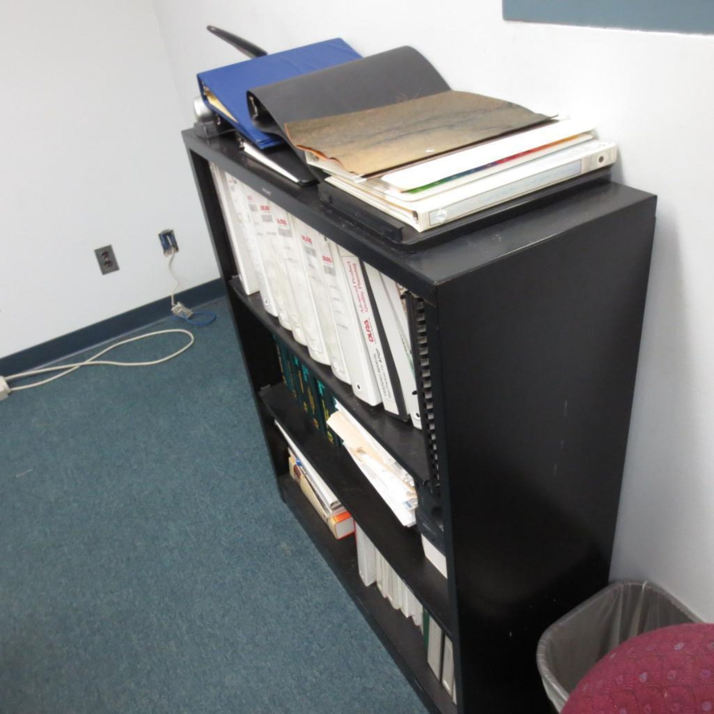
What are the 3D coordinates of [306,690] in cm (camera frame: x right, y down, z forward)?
(-10, 68, 125)

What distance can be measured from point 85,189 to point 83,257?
0.25 meters

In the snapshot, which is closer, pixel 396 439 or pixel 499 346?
pixel 499 346

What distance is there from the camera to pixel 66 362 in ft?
7.91

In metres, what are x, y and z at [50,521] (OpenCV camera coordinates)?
(-0.87, 0.46, 1.73)

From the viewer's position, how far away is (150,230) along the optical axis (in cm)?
241

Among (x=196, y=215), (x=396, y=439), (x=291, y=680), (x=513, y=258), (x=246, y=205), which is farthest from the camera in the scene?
(x=196, y=215)

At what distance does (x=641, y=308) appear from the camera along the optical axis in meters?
0.74

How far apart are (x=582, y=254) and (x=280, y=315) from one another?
64 cm

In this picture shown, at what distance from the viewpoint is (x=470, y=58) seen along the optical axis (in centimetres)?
83

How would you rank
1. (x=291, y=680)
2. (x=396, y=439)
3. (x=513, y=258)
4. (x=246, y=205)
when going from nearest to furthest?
(x=513, y=258)
(x=396, y=439)
(x=246, y=205)
(x=291, y=680)

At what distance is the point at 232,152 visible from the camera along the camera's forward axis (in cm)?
100

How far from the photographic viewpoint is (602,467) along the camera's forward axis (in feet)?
2.77

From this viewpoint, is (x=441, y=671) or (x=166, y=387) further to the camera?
(x=166, y=387)

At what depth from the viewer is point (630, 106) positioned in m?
0.66

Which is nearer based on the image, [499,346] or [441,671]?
[499,346]

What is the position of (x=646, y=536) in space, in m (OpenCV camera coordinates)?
(0.43, 0.27, 0.92)

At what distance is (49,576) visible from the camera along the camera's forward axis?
1.58m

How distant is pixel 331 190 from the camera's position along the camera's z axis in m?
0.72

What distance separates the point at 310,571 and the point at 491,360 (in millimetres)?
1021

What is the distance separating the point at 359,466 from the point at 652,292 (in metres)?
0.63

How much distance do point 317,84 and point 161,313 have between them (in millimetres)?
1868

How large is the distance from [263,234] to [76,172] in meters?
1.49
